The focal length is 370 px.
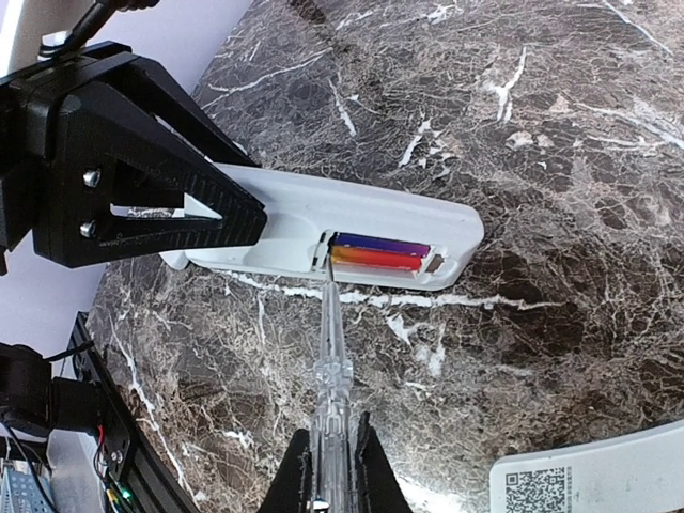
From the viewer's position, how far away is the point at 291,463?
0.073 metres

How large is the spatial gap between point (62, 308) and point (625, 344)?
2.213 ft

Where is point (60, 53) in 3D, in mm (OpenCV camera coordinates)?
(-96, -72, 91)

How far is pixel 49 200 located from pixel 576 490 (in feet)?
0.722

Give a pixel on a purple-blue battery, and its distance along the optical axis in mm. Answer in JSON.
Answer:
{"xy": [376, 244], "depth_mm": 152}

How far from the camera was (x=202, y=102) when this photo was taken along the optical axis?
462mm

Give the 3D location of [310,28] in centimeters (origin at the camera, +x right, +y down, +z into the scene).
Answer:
(-2.5, -26.5, 36.8)

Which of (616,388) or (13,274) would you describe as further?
(13,274)

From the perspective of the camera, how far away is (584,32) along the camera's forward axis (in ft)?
0.586

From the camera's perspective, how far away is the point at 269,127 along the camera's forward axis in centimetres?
33.4

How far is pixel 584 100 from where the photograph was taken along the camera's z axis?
0.556 feet

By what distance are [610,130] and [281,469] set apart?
0.222m

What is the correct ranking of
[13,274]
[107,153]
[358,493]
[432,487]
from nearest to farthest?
[358,493] → [107,153] → [432,487] → [13,274]

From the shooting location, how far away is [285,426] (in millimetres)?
215

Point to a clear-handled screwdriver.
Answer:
(331, 363)

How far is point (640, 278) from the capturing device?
13.0cm

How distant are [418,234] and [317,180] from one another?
0.048m

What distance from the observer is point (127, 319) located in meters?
0.383

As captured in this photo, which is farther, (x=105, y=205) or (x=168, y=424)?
(x=168, y=424)
